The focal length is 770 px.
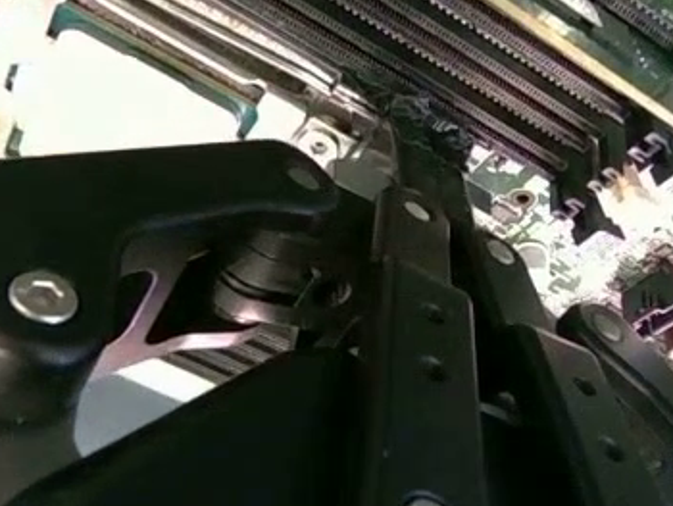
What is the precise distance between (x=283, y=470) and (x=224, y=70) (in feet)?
0.309

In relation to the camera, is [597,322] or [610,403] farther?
[597,322]

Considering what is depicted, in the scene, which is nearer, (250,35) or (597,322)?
(597,322)

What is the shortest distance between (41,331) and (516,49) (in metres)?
0.097

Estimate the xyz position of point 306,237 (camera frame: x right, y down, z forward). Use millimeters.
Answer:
(-4, -2, 110)

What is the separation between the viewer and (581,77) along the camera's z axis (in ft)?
0.434

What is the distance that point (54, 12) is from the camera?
0.139 m

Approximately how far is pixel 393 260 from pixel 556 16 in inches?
2.22

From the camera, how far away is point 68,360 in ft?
0.231

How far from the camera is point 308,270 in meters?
0.112

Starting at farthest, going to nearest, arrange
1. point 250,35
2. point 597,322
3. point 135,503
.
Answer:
1. point 250,35
2. point 597,322
3. point 135,503

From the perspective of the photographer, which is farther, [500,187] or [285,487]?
[500,187]

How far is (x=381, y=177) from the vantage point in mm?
141

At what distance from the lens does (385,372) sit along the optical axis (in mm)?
79

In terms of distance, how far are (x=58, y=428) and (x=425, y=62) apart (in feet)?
0.311

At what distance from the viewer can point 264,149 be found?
0.115 meters

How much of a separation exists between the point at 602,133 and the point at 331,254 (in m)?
0.062

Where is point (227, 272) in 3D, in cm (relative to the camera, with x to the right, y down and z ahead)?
(-1.5, 0.3, 10.9)

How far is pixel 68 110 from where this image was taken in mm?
156

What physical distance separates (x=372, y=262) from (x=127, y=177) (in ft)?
0.107

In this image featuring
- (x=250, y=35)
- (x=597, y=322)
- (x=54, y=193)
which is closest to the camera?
(x=54, y=193)

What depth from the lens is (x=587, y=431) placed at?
83mm

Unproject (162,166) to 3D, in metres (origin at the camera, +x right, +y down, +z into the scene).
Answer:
(-0.023, -0.011, 0.100)
